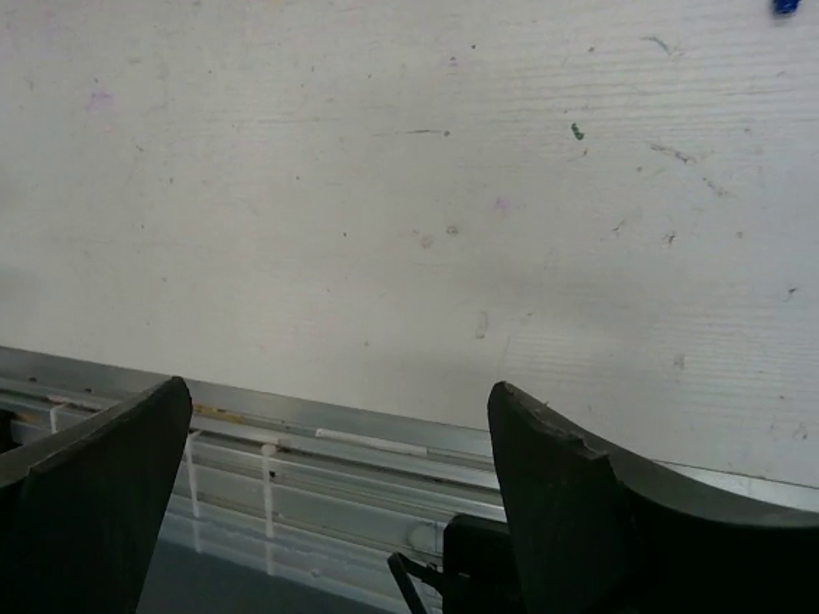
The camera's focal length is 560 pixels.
**Question:** What's the straight-line gap from fingertip to the small blue cap in cm? Roughly is fine.
**Answer:** 23

